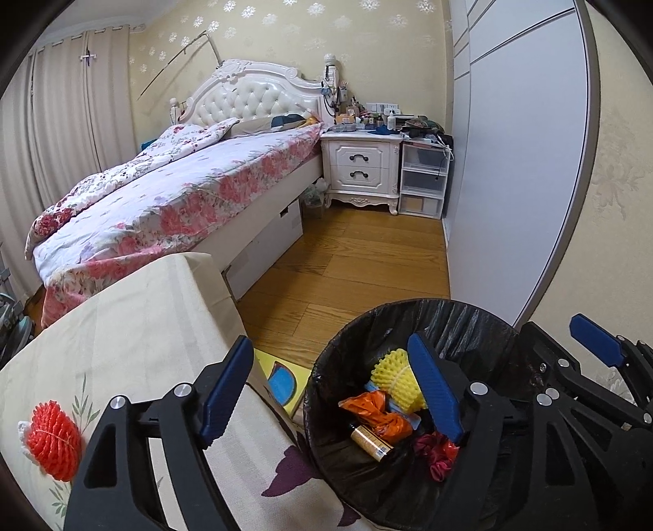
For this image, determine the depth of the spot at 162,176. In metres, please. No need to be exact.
0.85 m, roughly.

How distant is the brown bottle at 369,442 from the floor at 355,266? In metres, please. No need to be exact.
I get 1.09 m.

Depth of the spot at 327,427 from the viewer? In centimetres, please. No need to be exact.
Depth: 22 cm.

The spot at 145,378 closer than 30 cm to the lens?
Yes.

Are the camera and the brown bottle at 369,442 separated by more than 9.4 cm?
Yes.

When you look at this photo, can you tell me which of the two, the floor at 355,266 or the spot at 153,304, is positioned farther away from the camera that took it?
the floor at 355,266

